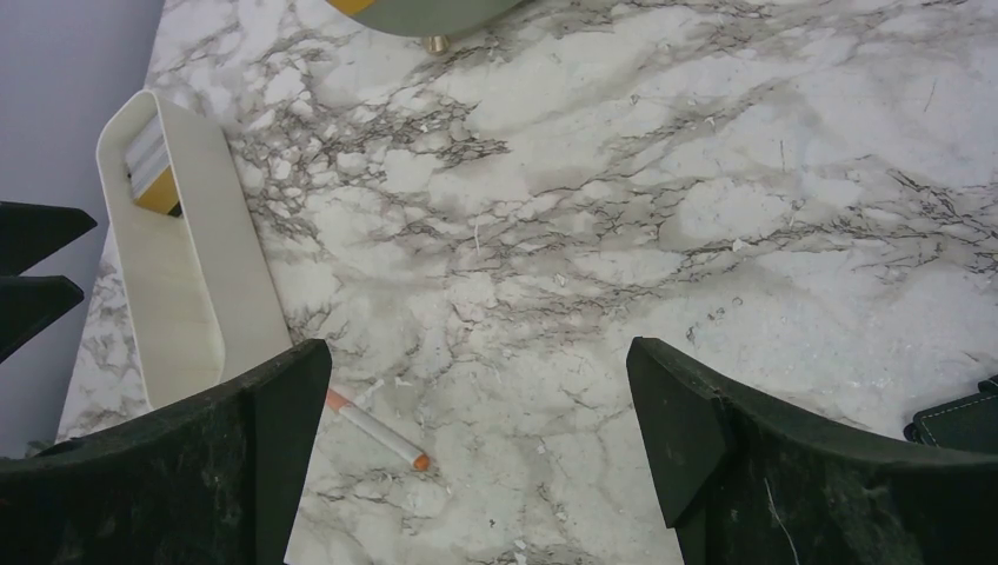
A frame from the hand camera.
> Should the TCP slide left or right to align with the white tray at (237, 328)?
left
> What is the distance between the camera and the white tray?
42.5cm
